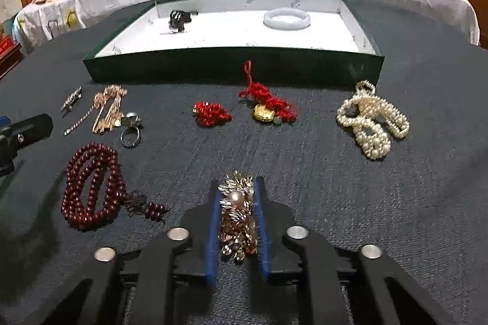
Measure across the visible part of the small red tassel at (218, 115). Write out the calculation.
Real size ≈ 2.8 cm
Edges: (195, 114), (231, 116)
Apparent size = √((231 - 195)² + (116 - 114)²) = 36 px
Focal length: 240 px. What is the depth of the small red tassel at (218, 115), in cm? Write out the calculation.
Depth = focal length · real size / apparent size = 240 · 2.8 / 36 = 18.7 cm
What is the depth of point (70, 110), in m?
0.23
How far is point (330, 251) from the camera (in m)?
0.07
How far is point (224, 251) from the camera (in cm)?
11.5
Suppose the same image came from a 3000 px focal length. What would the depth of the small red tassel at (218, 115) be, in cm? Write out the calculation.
Depth = focal length · real size / apparent size = 3000 · 2.8 / 36 = 233.3 cm
